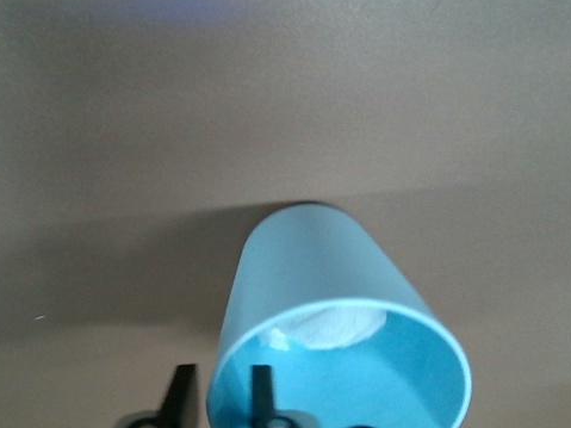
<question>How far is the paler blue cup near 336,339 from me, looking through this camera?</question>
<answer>Approx. 7.6 inches</answer>
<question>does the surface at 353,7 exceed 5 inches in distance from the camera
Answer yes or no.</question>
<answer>Yes</answer>
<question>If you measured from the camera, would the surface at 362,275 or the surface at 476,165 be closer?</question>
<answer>The surface at 362,275</answer>
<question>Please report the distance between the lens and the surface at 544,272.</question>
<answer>Approx. 9.0 inches</answer>
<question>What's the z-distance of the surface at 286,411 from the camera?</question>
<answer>Approx. 5.0 inches</answer>
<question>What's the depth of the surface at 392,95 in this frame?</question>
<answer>Approx. 7.2 inches</answer>
